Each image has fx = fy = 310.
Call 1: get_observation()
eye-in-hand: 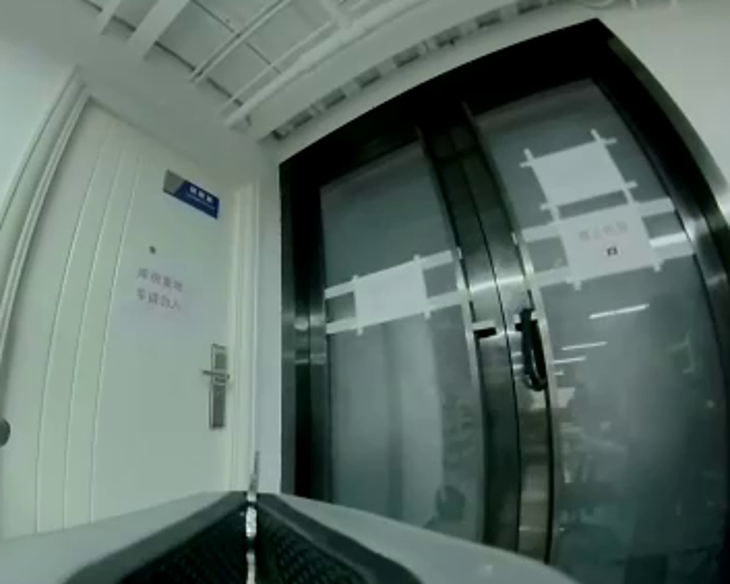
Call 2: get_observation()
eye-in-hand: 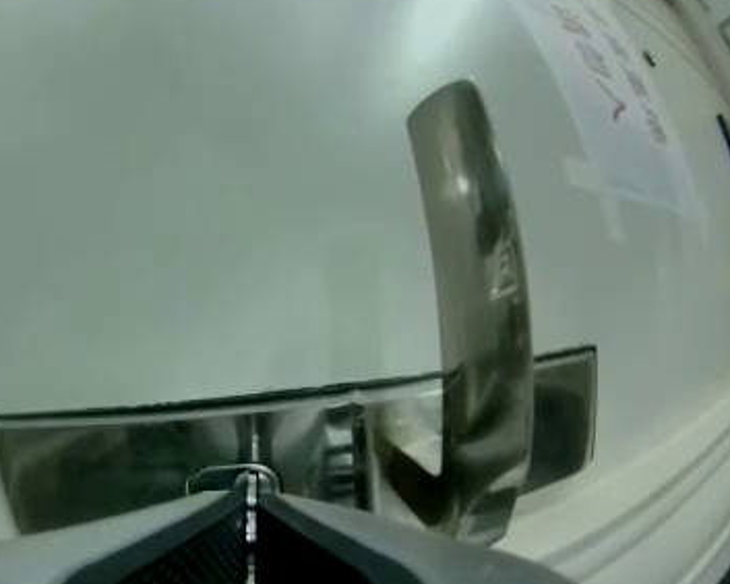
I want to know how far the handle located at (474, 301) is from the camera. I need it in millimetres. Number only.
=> 82
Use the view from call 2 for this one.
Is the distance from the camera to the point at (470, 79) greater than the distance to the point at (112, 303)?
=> yes
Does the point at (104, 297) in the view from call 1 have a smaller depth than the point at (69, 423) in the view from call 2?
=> no
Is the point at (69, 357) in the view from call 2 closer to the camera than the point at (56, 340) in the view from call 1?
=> yes
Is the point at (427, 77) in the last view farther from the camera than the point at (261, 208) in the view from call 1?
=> no
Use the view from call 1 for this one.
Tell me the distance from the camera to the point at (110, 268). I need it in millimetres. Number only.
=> 771
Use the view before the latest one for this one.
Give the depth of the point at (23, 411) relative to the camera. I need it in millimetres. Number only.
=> 433
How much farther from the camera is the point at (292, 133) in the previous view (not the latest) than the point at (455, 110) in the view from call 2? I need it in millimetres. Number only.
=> 1792
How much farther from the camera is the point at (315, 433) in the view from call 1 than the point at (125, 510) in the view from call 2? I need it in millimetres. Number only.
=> 1244
